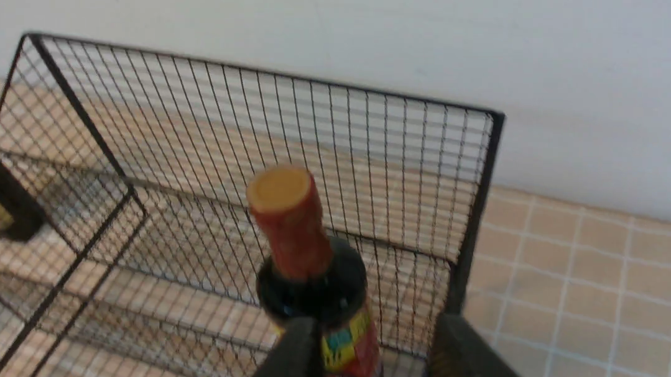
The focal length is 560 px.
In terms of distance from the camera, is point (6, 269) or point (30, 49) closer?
point (6, 269)

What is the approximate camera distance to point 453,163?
63.1 cm

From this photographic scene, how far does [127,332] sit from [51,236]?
0.165 metres

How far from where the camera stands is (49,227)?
2.094ft

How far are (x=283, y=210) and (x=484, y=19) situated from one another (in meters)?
0.311

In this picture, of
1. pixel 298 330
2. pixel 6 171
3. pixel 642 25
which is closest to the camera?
pixel 298 330

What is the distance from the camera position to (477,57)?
51.5cm

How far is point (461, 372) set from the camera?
0.087 metres

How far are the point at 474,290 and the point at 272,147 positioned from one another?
0.921 ft

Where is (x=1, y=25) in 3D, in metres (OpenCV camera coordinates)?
(-0.432, -0.211, 0.757)

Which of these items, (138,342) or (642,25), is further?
(138,342)

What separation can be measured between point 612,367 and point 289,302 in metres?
0.329

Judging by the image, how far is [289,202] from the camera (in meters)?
0.259

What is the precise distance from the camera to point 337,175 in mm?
644

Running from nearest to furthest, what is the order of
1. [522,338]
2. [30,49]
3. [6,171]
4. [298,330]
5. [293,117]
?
[298,330], [522,338], [6,171], [293,117], [30,49]

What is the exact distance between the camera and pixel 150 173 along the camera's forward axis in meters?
0.676

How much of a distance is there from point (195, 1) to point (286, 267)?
0.397 metres

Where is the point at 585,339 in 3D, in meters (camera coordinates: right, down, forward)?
(0.225, 0.136, 0.497)

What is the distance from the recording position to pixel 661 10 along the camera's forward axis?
41.8 centimetres

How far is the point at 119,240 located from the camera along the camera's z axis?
2.018 feet

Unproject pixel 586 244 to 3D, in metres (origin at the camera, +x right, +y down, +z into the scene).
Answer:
(0.252, 0.056, 0.557)

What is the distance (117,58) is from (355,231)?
369mm
